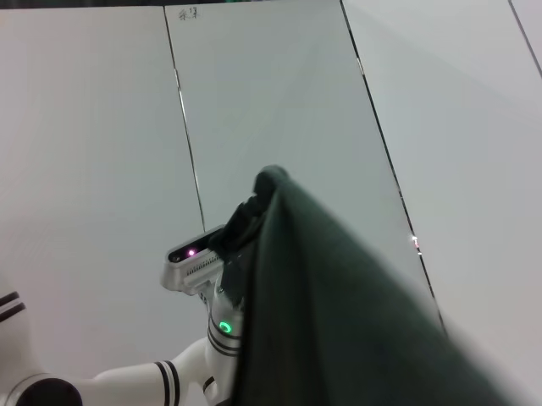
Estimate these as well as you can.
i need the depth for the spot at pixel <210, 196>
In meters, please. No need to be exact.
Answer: About 0.92 m
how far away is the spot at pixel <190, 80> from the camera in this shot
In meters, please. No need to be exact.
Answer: About 1.00 m
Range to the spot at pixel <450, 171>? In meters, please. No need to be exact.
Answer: About 0.87 m
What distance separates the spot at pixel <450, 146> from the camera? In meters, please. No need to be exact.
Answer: About 0.86 m
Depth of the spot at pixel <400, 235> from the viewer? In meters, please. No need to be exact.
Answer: About 0.96 m
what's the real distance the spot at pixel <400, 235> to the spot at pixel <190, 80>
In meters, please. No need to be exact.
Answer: About 0.50 m
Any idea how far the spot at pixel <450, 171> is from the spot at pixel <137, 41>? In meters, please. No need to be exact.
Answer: About 0.64 m
